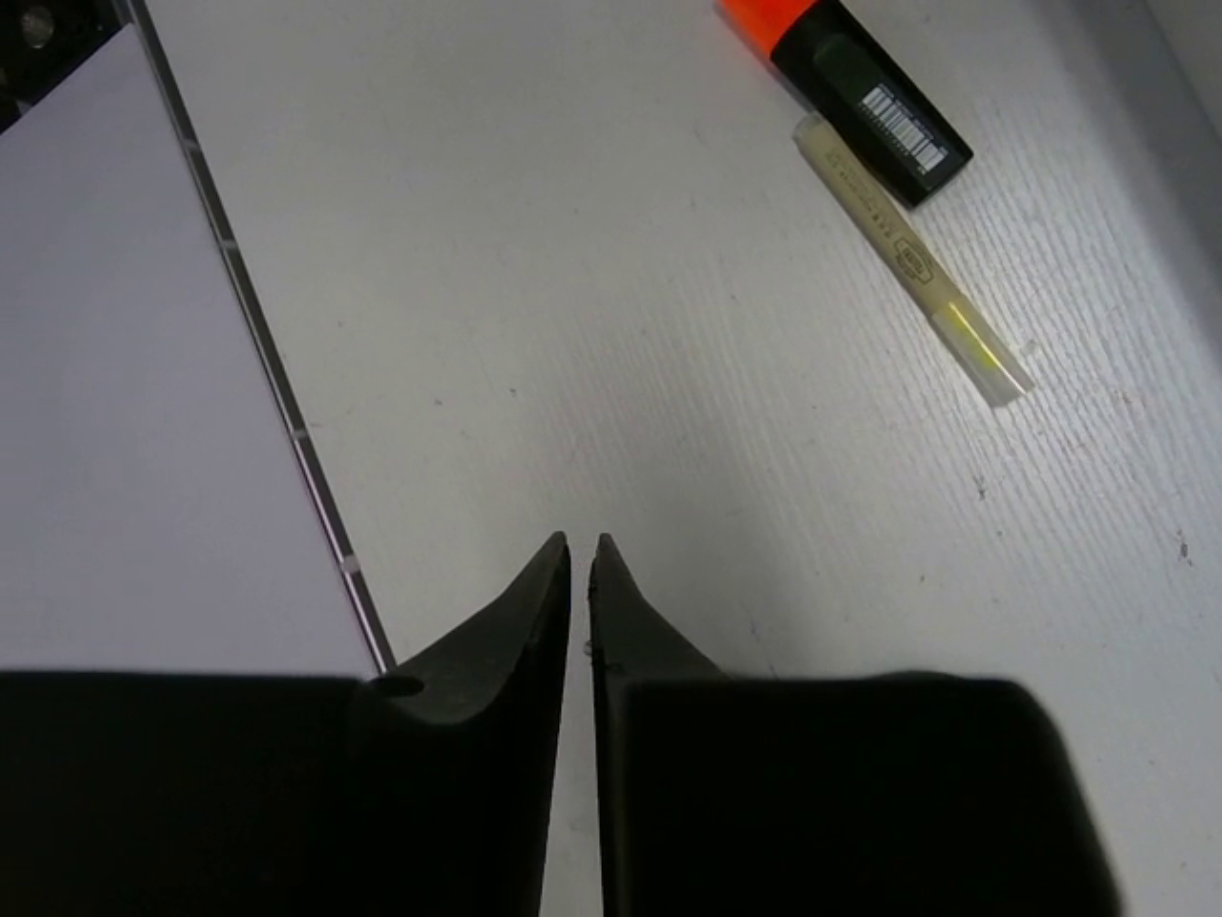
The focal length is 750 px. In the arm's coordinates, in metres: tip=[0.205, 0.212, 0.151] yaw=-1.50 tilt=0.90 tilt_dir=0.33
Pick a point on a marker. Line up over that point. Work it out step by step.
Marker: at (821, 48)
Where the gripper would land: (708, 504)
Gap right in the picture ≈ 0.039 m
Gap up in the picture ≈ 0.154 m
Picture right, in the arm's axes = (cos(yaw), sin(yaw)) = (cos(-1.50), sin(-1.50)) = (0.071, -0.997)
Picture up, in the arm's axes = (-sin(yaw), cos(yaw)) = (0.997, 0.071)
Move = gap right × picture right + gap up × picture up = 0.039 × (0.071, -0.997) + 0.154 × (0.997, 0.071) = (0.156, -0.028) m
Target = tip + move = (0.205, 0.212) + (0.156, -0.028) = (0.361, 0.184) m
Distance to move = √(0.156² + (-0.028)²) = 0.158 m
Lined up before moving (within 0.02 m)? 0.158 ≥ 0.02, so no
